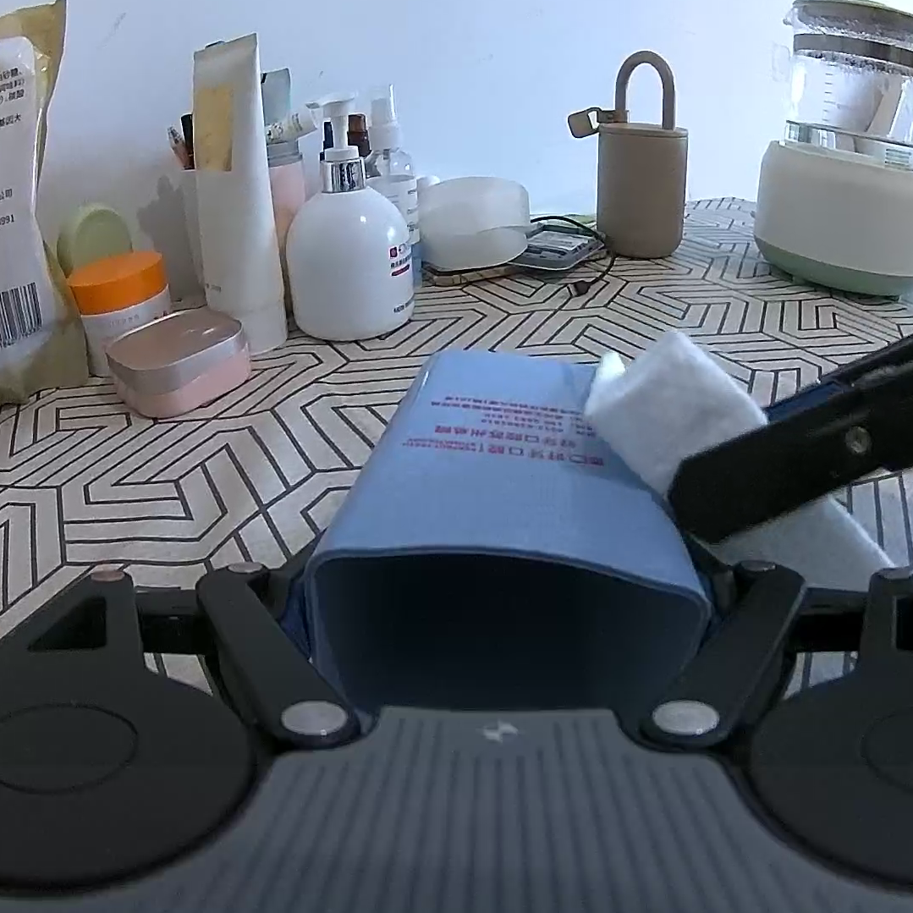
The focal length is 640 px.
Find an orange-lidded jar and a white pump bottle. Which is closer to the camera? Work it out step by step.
Orange-lidded jar: at (119, 294), depth ≈ 31.5 cm
White pump bottle: at (350, 272), depth ≈ 34.7 cm
Depths: 31.5 < 34.7
Closer to the camera: orange-lidded jar
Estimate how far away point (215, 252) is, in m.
0.33
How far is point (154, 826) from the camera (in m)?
0.04
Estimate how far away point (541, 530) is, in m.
0.11
